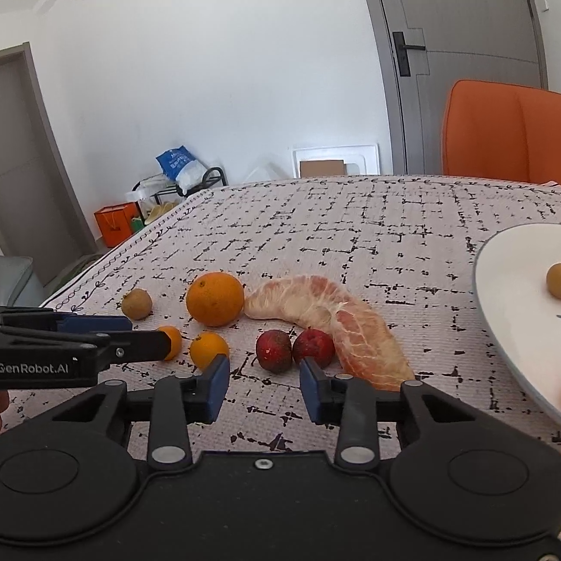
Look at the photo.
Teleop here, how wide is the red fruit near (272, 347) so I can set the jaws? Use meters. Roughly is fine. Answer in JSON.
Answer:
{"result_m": 0.02}
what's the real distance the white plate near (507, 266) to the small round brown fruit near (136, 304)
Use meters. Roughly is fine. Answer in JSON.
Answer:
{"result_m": 0.29}
